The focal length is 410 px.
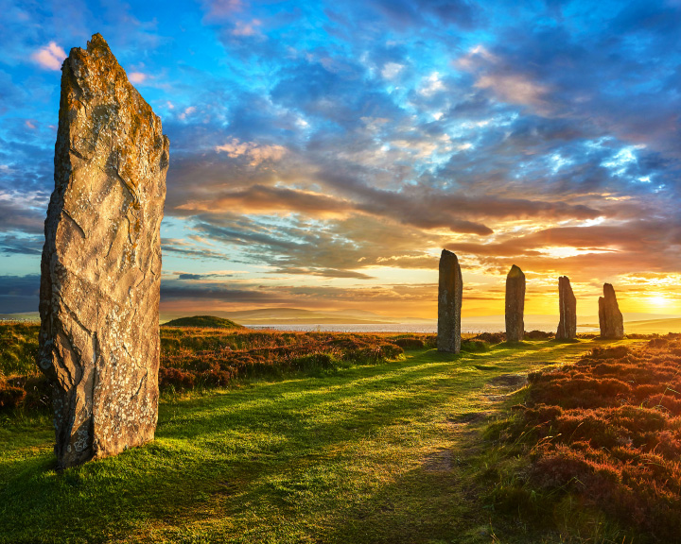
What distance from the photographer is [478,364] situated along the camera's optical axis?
19797mm

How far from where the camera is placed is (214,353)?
18.0 m

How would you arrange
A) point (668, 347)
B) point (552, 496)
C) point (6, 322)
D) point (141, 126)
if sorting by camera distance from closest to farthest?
1. point (552, 496)
2. point (141, 126)
3. point (668, 347)
4. point (6, 322)

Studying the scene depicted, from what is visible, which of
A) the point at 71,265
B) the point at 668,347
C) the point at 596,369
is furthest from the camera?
the point at 668,347

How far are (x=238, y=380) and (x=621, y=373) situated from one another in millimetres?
11982

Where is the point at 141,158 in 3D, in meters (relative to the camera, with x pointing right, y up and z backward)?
(-3.82, 2.19, -7.83)

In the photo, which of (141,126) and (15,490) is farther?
(141,126)

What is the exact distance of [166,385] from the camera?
40.4 ft

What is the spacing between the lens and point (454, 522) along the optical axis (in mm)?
5449

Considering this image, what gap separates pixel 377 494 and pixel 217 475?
278cm

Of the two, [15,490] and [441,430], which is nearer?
[15,490]

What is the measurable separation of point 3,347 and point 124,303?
1440 cm

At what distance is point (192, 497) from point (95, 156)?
19.0 feet

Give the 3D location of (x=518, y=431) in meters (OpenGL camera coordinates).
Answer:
(3.46, -3.09, -7.93)

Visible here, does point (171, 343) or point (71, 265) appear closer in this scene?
point (71, 265)

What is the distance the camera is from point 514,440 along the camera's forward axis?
25.1 ft

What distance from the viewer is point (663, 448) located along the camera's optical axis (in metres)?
6.42

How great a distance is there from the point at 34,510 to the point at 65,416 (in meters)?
1.34

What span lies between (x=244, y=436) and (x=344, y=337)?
53.0 ft

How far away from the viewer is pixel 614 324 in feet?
112

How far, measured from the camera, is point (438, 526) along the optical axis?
5.40 meters

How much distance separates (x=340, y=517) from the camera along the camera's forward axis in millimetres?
5691

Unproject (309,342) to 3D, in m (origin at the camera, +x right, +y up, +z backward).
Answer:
(-1.71, -3.93, -22.75)
